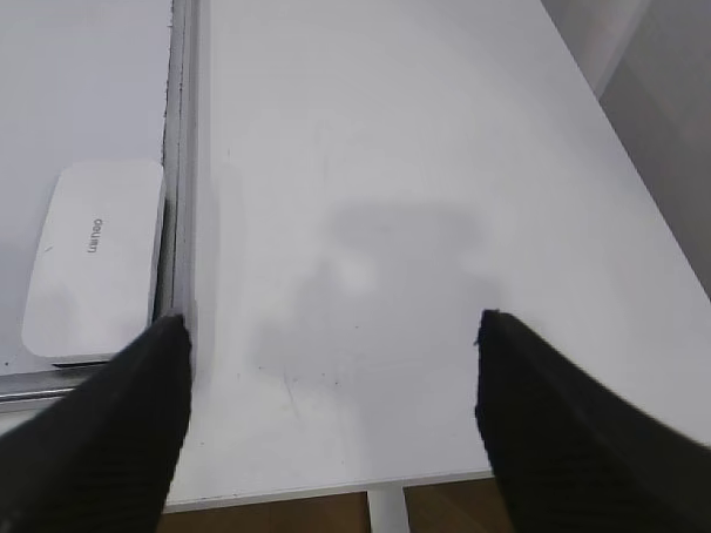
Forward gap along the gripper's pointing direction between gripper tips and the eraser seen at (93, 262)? approx. 0.178 meters
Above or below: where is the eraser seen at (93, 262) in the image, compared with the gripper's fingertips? above
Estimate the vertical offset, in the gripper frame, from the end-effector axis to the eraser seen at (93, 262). 0.070 meters down
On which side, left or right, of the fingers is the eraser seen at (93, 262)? left
